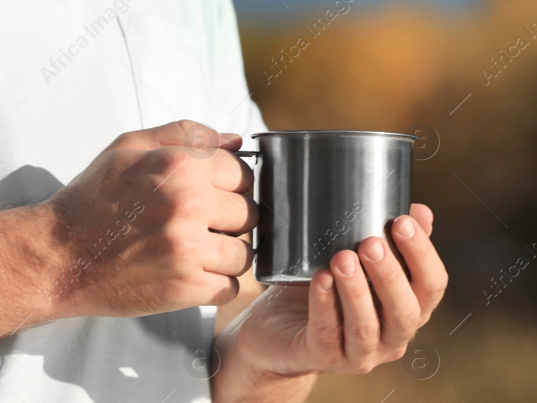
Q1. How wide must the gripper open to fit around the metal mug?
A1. Roughly 9.2 cm

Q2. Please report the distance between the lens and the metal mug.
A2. Roughly 43.1 cm

